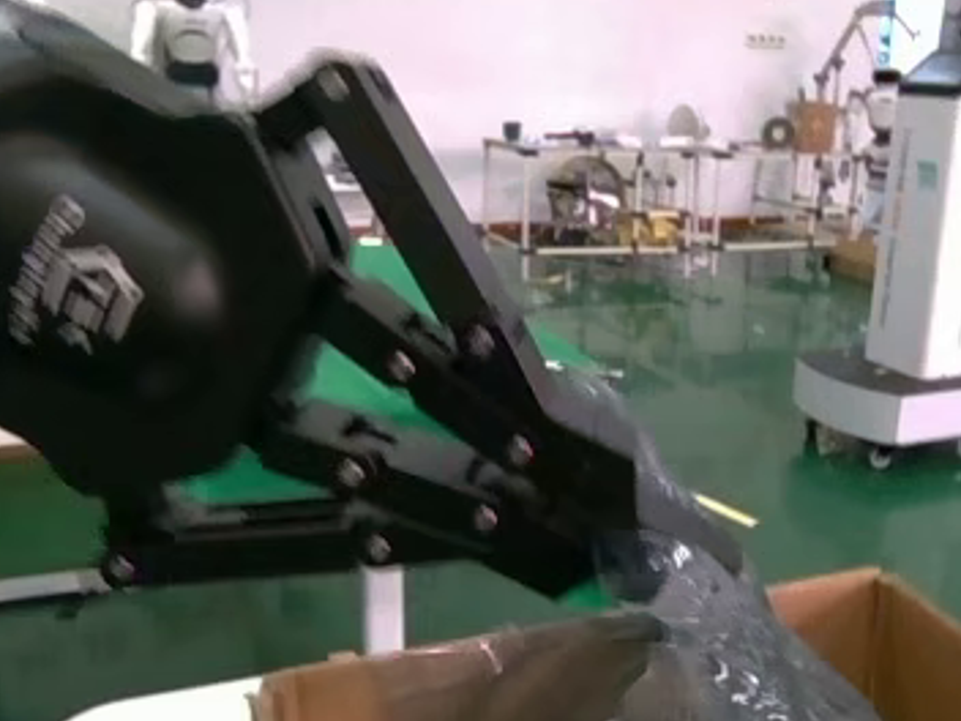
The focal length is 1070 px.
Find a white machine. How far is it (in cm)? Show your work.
Pixel: (924, 383)
Edges: (895, 105), (924, 443)
Apparent size = √((924 − 895)² + (443 − 105)²) = 339 px
Physical size ≈ 96.2 cm
Distance = focal length × physical size ÷ apparent size = 1070 × 96.2 ÷ 339 = 303.6 cm
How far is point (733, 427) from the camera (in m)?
3.502
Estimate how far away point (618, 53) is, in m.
5.723
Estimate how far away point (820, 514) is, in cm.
283.2
